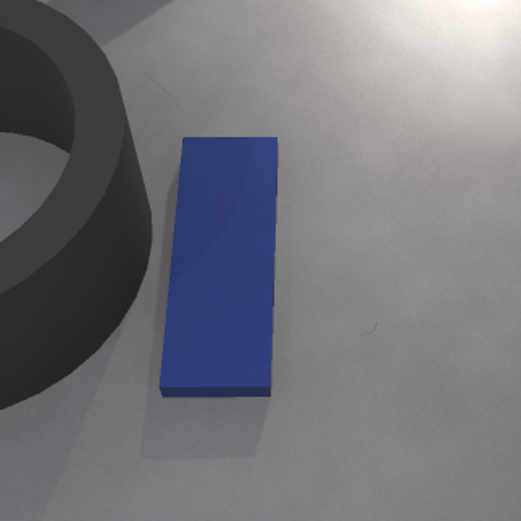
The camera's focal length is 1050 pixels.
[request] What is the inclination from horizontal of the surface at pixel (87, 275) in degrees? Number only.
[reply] 90
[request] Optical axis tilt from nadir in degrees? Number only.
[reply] 30
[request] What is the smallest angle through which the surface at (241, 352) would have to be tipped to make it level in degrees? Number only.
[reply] 0
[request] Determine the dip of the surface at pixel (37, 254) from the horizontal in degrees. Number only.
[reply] 1
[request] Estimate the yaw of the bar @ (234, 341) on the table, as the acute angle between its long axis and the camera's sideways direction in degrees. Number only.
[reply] 88
